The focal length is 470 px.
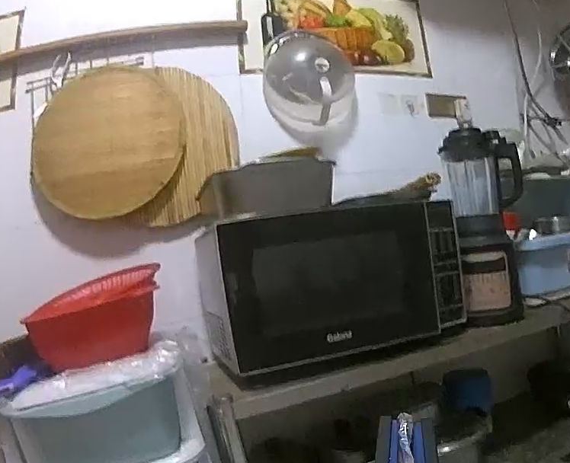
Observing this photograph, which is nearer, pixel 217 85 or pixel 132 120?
pixel 132 120

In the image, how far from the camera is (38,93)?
1038 mm

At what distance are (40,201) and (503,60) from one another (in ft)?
4.874

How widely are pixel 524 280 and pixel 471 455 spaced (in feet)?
1.452

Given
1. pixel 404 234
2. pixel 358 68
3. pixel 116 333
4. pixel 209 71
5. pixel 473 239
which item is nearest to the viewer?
pixel 116 333

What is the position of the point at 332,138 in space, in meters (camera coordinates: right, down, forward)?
(0.120, -0.254, 1.253)

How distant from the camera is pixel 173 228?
1.111 m

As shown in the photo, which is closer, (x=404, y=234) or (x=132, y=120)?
(x=404, y=234)

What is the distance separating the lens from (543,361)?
1348 millimetres

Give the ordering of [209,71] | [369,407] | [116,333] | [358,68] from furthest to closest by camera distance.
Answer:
1. [358,68]
2. [209,71]
3. [369,407]
4. [116,333]

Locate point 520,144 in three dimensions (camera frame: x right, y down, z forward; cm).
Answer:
(70.8, -29.6, 130.8)

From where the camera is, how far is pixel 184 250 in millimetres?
1113

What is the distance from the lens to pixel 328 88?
113.9 centimetres

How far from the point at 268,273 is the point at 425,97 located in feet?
2.847

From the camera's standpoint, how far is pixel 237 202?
0.814 m

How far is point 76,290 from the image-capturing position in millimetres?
966

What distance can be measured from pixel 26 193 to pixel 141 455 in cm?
67.5

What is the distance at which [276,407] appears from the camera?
2.414 ft

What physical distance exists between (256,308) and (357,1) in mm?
1027

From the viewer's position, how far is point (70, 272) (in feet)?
3.387

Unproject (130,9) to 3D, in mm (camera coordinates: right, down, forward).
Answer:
(-446, -604, 1123)

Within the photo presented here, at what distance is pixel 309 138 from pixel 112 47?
595mm

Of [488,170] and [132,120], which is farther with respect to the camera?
[132,120]
